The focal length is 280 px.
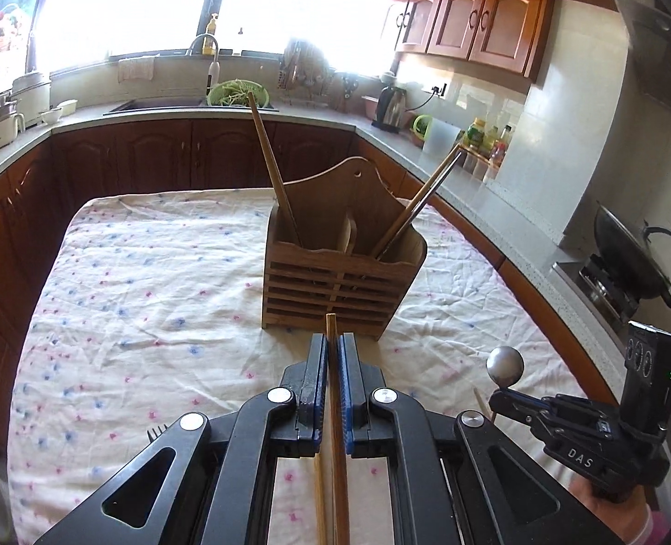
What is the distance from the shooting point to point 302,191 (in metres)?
0.276

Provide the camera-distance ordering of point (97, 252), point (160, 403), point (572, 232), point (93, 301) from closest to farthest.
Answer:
point (160, 403) < point (93, 301) < point (97, 252) < point (572, 232)

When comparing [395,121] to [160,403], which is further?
[395,121]

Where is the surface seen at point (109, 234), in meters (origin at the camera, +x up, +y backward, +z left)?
(0.059, -0.345, 0.360)

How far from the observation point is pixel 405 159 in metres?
0.886

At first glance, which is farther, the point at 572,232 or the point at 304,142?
the point at 304,142

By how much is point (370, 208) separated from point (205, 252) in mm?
243

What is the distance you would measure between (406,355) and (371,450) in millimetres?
283

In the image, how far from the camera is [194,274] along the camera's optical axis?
1.116 ft

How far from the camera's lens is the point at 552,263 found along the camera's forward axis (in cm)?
54.8

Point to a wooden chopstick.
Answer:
(331, 324)

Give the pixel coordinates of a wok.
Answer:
[629, 252]

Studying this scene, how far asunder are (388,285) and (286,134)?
41.76 inches

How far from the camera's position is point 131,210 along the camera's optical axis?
0.397 m

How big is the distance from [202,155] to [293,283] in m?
1.055

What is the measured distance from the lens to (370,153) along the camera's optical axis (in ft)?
3.564

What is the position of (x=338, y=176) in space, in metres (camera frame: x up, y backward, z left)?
(0.095, -0.271, -0.003)

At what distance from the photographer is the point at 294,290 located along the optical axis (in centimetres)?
27.8

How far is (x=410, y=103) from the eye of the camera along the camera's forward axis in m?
1.587

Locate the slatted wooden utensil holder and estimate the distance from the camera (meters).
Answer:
(344,285), 0.279 meters
